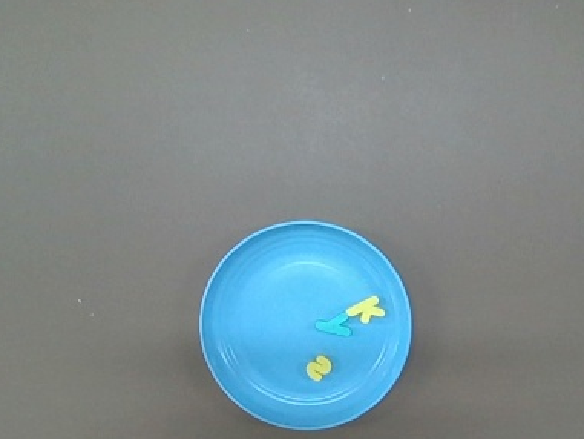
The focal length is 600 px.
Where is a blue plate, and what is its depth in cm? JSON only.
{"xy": [282, 289], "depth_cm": 56.9}
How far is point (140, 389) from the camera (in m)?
0.587
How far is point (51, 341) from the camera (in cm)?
58.3
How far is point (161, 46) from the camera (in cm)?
55.0
